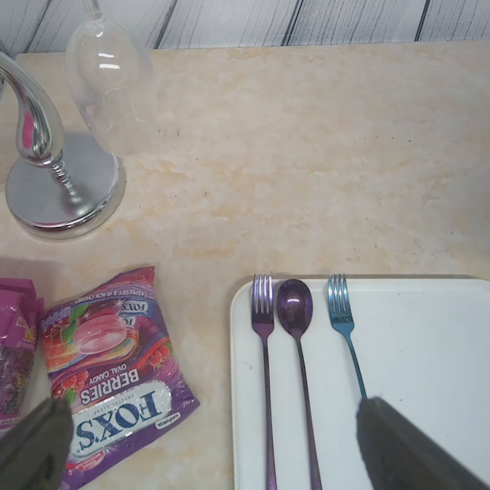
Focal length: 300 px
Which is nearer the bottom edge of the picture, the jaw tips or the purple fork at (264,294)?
the jaw tips
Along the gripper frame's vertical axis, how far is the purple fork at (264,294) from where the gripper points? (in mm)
113 down
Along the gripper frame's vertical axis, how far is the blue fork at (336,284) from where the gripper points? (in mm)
108 down
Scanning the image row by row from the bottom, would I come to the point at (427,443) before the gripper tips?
yes
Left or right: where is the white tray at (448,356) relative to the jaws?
right
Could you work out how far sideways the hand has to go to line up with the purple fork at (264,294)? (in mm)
66 to the right
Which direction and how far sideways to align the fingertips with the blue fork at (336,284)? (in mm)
146 to the right
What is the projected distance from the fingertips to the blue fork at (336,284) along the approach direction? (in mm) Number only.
208
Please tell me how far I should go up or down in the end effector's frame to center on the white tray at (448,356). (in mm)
154 down
